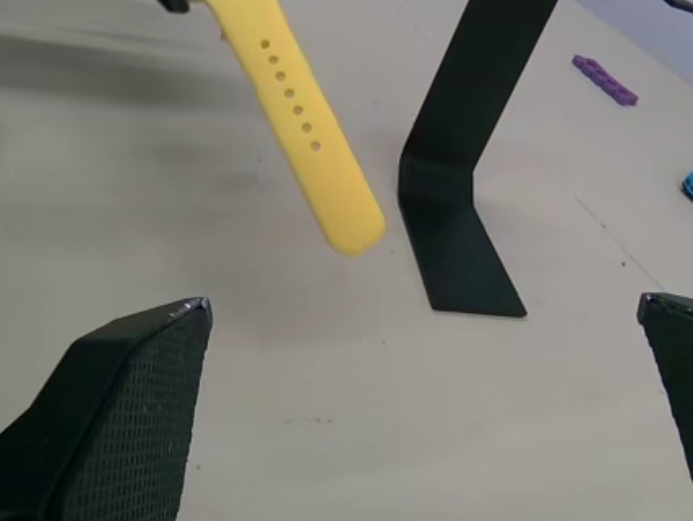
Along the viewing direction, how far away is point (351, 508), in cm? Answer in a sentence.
The z-distance from the camera to point (351, 508) is 22.2 cm.
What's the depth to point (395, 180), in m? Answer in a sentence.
From where the picture was taken, point (395, 180) is about 0.398 m away.
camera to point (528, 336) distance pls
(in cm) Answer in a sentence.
The distance from the camera to point (528, 336) is 32.3 cm.
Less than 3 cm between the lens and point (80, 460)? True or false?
False
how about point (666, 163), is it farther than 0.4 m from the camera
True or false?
True
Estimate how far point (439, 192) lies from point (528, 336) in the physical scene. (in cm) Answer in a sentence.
The direct distance between point (528, 336) and point (439, 192) works out to 11.0 cm.
